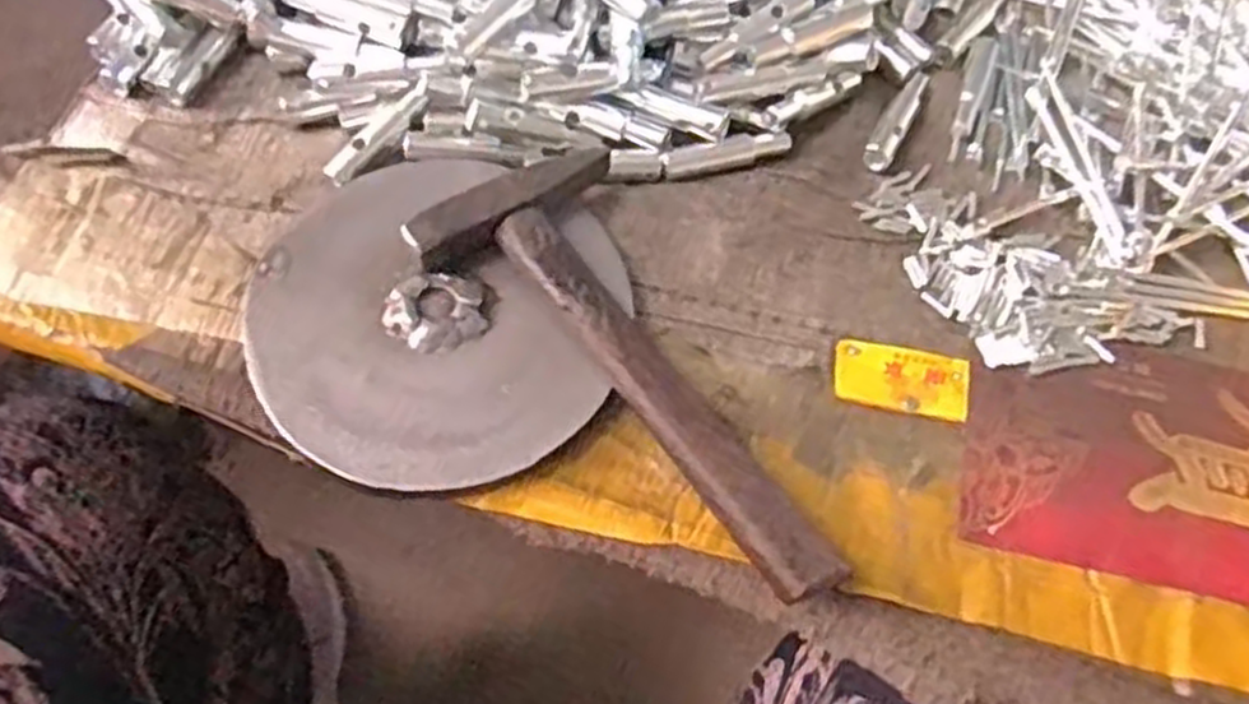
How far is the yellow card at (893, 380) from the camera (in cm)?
33.3
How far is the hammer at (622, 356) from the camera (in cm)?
31.5
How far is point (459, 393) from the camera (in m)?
0.319
